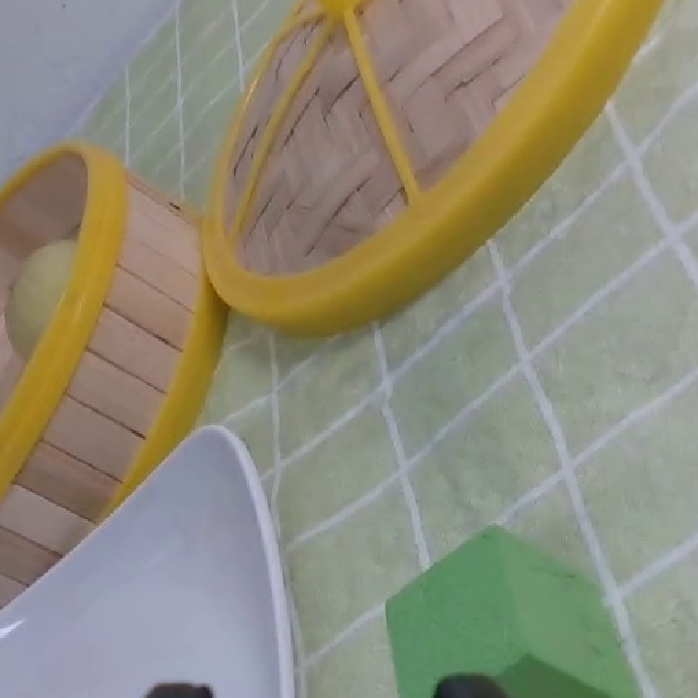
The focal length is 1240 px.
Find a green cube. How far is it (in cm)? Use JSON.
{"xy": [500, 612], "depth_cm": 25.1}
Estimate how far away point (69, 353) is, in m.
0.452
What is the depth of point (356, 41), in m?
0.429
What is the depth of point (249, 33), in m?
0.632
